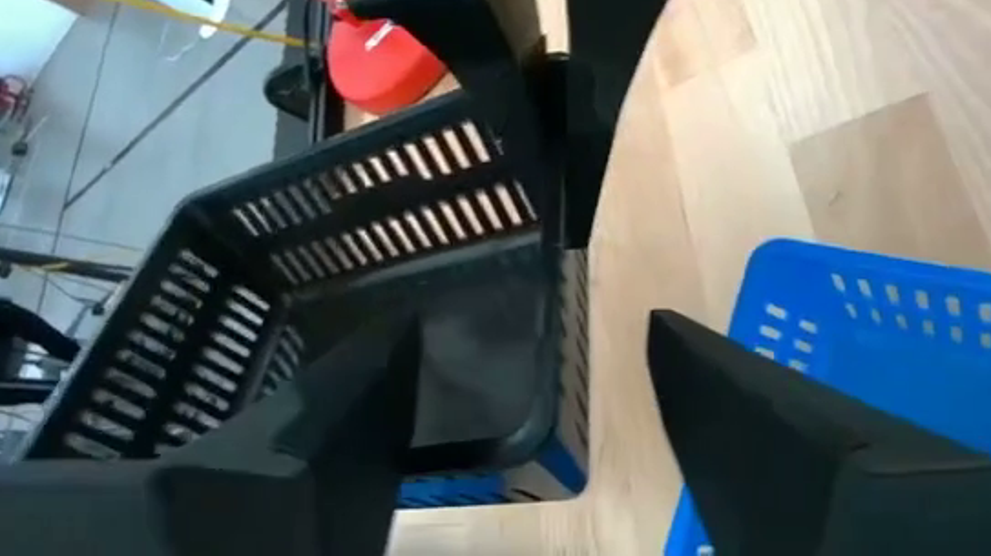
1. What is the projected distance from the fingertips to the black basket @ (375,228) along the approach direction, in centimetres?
10.7 centimetres
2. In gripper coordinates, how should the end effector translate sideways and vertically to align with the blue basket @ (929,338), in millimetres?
right: 128 millimetres, down: 38 millimetres
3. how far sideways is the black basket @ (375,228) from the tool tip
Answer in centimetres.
left: 5.1 centimetres
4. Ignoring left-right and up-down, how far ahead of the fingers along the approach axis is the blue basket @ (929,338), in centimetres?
6.5 centimetres
